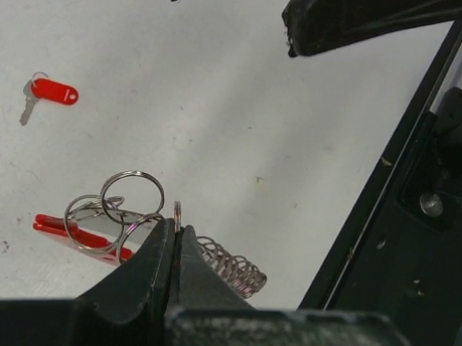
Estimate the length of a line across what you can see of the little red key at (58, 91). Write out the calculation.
Actual size: about 4.8 cm
Endpoints: (31, 85), (77, 96)
Apparent size = sqrt((77 - 31)^2 + (96 - 85)^2) = 47 px
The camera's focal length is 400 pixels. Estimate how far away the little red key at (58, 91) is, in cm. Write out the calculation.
Depth = focal length * actual size / apparent size = 400 * 4.8 / 47 = 40.9 cm
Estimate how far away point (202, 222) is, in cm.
40.8
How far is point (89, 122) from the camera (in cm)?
41.7
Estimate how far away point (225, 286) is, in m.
0.087
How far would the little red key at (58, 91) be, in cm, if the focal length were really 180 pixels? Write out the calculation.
Depth = focal length * actual size / apparent size = 180 * 4.8 / 47 = 18.4 cm
